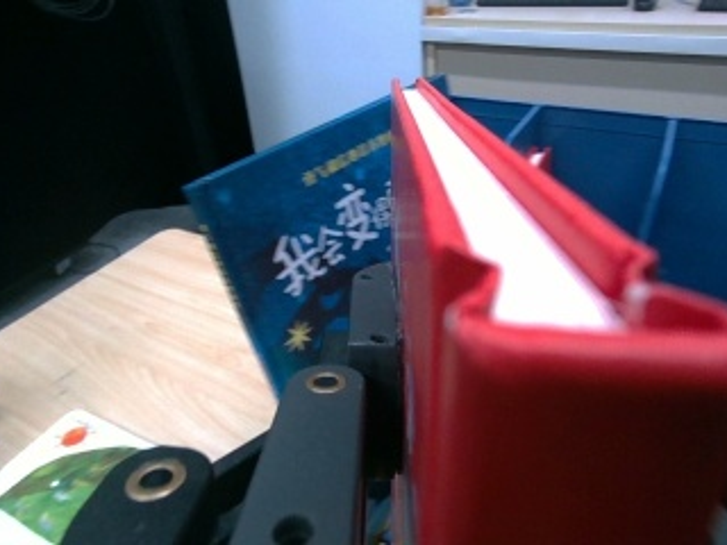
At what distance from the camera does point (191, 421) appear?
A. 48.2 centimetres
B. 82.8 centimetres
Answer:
A
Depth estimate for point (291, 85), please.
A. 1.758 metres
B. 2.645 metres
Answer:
A
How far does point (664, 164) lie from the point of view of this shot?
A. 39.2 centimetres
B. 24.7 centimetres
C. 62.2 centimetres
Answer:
B
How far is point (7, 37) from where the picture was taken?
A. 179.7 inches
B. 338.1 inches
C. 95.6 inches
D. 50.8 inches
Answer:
D
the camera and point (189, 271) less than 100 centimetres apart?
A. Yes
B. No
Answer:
A
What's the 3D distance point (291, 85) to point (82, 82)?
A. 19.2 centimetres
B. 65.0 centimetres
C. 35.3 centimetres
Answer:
B
